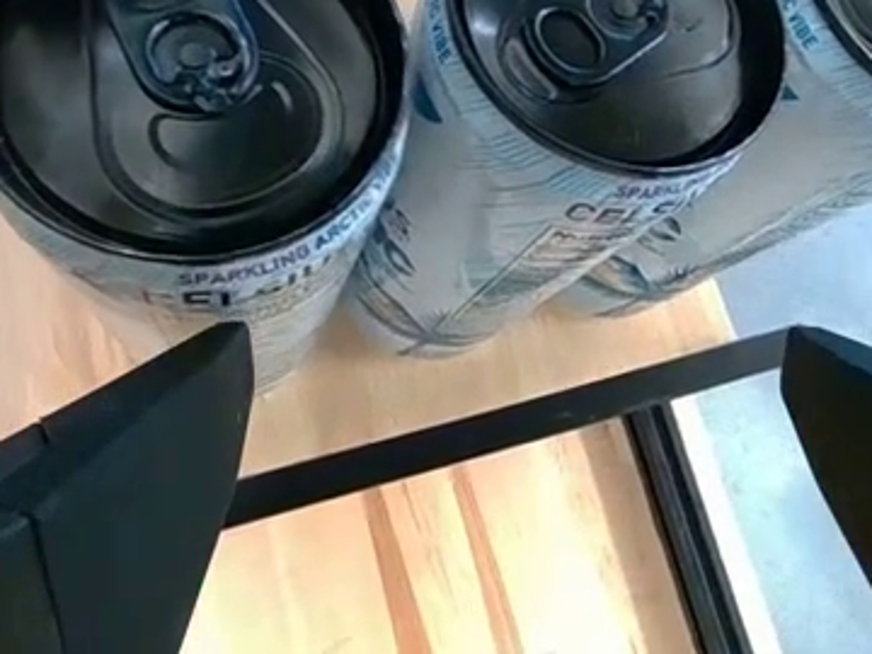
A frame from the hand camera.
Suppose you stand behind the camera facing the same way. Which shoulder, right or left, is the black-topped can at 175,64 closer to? left
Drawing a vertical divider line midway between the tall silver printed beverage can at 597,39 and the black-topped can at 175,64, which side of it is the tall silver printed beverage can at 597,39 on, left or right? right
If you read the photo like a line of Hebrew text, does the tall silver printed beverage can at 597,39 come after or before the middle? before
